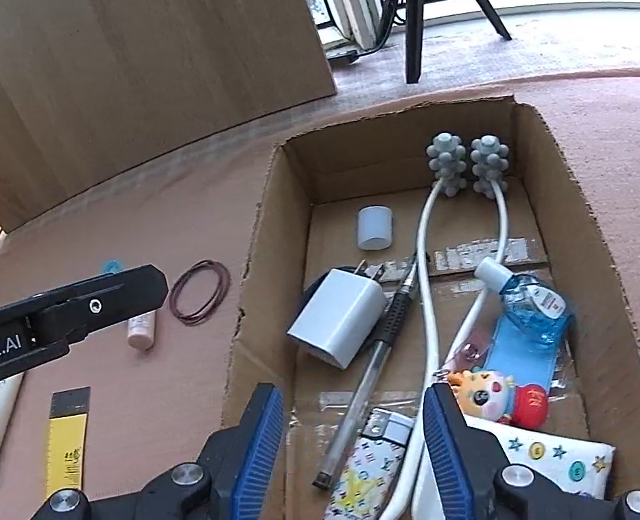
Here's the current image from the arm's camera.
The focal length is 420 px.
Range to the spot at (207, 27) in inches? -> Approximately 14.7 inches.
Give an estimate of the distance between the white charger at (343, 317) and the blue bottle at (531, 304). (Unit: inches) -> Just about 3.8 inches.
Am I right that the blue bottle at (531, 304) is closer to the camera than the open cardboard box at (617, 290), or not? -> No
